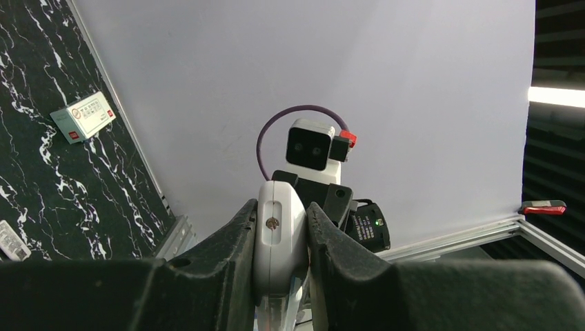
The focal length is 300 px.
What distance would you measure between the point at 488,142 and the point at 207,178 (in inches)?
29.24

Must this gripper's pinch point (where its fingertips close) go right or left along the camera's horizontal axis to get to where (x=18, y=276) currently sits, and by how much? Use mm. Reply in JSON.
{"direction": "left", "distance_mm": 28}

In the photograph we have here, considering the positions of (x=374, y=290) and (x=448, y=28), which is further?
(x=448, y=28)

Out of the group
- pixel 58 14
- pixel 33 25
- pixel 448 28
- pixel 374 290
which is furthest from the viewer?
pixel 448 28

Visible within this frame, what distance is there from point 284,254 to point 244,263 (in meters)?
0.02

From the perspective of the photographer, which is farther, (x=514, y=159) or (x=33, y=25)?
(x=514, y=159)

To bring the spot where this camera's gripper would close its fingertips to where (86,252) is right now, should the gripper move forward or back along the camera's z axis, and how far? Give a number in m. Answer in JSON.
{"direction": "forward", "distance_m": 0.312}

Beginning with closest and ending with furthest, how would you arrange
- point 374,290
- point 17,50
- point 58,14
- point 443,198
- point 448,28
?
1. point 374,290
2. point 17,50
3. point 58,14
4. point 448,28
5. point 443,198

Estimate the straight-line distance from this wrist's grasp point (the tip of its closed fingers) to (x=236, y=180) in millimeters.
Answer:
667

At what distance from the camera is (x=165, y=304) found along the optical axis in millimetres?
40

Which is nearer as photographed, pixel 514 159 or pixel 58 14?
pixel 58 14

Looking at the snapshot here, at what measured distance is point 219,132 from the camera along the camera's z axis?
75.4cm

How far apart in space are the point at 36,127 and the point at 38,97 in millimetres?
53

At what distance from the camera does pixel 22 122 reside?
16.32 inches

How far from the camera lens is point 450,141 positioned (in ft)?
2.52

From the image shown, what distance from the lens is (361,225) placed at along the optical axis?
1.072 ft

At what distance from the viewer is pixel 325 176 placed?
29.6 cm

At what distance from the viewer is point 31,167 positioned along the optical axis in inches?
16.10

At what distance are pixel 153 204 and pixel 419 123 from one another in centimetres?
67.8

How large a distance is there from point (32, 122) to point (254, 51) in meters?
0.44

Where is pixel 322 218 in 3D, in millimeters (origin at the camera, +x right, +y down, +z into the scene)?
(14, 19, 115)

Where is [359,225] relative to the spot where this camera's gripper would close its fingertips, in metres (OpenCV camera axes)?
(0.082, 0.044, 0.177)

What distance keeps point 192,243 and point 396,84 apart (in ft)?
2.21

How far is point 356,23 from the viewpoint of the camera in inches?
26.15

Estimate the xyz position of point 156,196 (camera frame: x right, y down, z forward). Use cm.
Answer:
(-31.6, 6.9, 72.1)

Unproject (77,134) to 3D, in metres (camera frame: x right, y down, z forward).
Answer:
(-0.343, -0.055, 0.483)

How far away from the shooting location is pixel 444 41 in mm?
673
